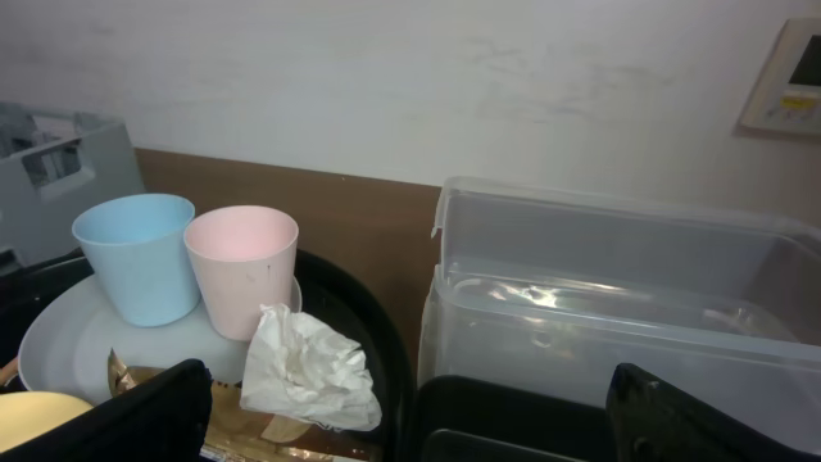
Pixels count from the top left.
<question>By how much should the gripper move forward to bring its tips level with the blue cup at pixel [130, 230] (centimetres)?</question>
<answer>The blue cup at pixel [130, 230]: 21.8 centimetres.</answer>
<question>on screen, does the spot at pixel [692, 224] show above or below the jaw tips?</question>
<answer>The spot at pixel [692, 224] appears above the jaw tips in the photo.</answer>
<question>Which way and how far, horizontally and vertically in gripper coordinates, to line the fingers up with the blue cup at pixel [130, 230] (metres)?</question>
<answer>Move 0.216 metres left and 0.062 metres down.</answer>
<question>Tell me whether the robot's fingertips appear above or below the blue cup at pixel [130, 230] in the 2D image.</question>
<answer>The robot's fingertips appear below the blue cup at pixel [130, 230] in the 2D image.</answer>
